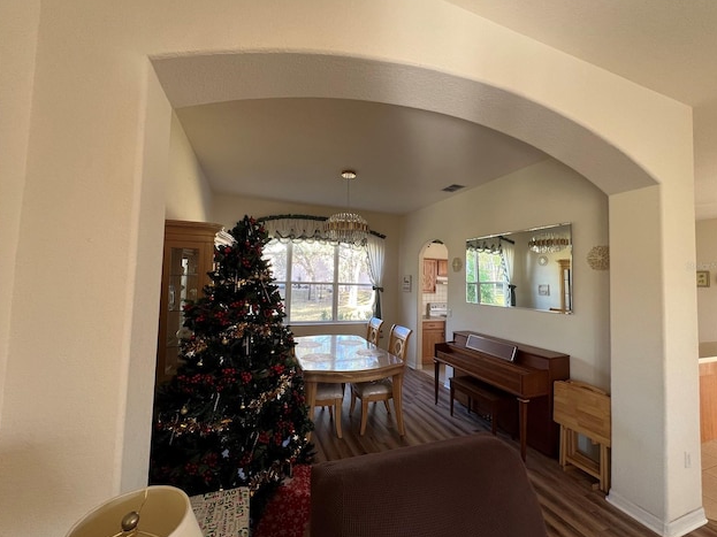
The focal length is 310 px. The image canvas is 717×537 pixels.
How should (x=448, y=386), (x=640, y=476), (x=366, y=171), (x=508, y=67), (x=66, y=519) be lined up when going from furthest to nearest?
(x=448, y=386), (x=366, y=171), (x=640, y=476), (x=508, y=67), (x=66, y=519)

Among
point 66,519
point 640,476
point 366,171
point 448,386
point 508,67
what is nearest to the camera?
point 66,519

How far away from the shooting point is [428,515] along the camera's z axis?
877 mm

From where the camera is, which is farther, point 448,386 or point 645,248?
point 448,386

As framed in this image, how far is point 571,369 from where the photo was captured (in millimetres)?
2661

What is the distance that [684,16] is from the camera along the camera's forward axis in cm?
134

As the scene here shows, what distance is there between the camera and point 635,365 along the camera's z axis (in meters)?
1.98

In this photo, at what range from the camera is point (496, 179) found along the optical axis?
11.6 feet

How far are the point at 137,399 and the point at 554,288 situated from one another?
3.15m

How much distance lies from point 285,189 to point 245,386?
316 centimetres

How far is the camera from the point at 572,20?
1.38 m

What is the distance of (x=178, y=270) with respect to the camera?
2.23 meters

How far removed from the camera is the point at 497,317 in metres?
3.45

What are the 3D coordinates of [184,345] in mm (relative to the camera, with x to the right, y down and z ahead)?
(-894, 395, 1599)

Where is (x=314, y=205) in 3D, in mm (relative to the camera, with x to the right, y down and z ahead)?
(-727, -1059, 5129)

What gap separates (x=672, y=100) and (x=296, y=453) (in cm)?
317

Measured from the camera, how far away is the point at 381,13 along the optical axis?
47.1 inches

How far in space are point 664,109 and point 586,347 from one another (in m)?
1.79

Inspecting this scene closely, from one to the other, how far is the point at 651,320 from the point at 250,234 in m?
2.49

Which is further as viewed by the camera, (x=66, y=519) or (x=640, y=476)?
(x=640, y=476)

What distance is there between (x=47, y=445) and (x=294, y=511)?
1269 millimetres

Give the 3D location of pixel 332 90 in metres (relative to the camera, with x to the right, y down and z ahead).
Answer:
(-0.12, -0.78, 1.34)

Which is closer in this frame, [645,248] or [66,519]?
[66,519]
